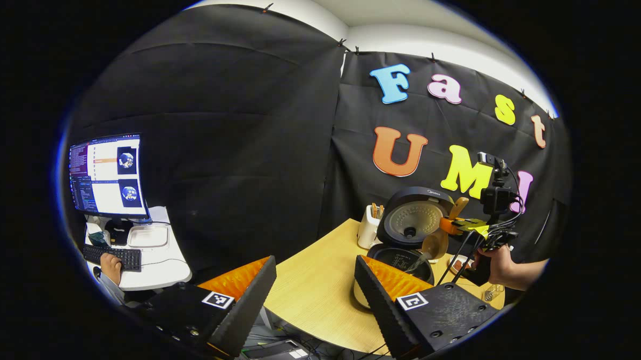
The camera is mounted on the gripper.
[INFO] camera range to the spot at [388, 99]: 894 mm
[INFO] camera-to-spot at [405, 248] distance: 477 mm
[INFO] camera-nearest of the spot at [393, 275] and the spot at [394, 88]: the spot at [393, 275]
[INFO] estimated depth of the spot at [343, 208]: 1098 mm
